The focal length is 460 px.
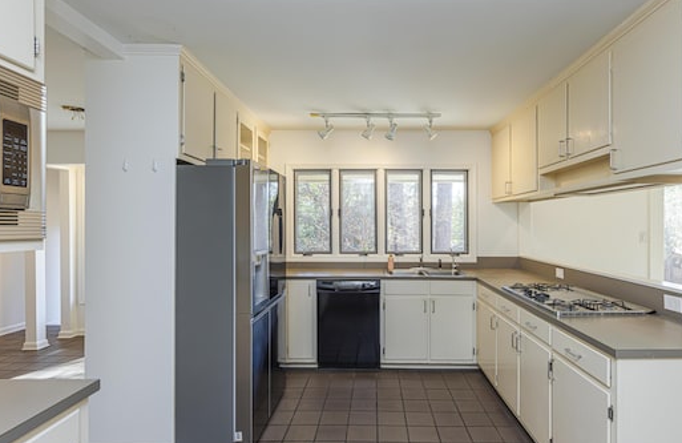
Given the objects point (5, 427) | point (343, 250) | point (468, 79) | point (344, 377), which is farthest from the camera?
point (343, 250)

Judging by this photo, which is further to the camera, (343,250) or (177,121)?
(343,250)

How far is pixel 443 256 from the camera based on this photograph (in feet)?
16.7

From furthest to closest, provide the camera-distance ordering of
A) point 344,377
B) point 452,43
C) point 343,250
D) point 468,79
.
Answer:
point 343,250 > point 344,377 > point 468,79 > point 452,43

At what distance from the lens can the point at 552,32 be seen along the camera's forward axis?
2.57 metres

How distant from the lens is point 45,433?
129 centimetres

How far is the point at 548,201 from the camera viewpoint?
4.45 m

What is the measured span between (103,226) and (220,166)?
2.64 feet

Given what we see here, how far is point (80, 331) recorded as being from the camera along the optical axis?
594 cm

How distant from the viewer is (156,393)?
2813 mm

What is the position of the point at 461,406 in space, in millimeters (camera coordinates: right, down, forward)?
(971, 1481, 3651)

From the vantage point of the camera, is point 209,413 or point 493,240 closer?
point 209,413

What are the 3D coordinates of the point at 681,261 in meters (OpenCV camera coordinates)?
(3.55, 0.42, 4.74)

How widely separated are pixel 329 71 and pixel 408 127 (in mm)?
1901

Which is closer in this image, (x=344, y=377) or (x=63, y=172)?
(x=344, y=377)

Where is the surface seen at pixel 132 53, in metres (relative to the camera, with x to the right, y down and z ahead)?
(-1.27, -1.02, 2.82)

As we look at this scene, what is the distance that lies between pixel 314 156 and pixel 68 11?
305cm

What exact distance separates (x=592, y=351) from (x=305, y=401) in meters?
2.43

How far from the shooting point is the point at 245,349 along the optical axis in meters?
2.85

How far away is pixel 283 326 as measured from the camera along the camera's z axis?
14.4 feet

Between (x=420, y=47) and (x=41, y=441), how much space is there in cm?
259

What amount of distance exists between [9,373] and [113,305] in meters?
2.56

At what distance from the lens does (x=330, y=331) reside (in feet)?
14.9
